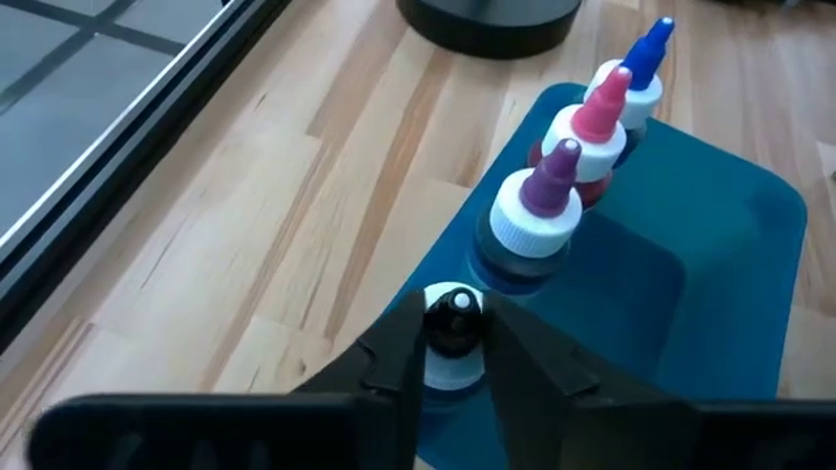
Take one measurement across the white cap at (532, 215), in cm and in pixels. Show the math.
Physical size ≈ 2.7 cm
Edges: (496, 198), (572, 234)
Size in pixels = √((572 - 496)² + (234 - 198)²) = 84 px
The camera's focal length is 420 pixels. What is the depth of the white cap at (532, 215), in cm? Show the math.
Depth = focal length · physical size / size in pixels = 420 · 2.7 / 84 = 13.5 cm
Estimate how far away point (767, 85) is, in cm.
33.2
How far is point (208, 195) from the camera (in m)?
0.24
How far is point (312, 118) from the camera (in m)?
0.28
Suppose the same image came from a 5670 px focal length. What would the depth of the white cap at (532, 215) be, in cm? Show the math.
Depth = focal length · physical size / size in pixels = 5670 · 2.7 / 84 = 182.3 cm
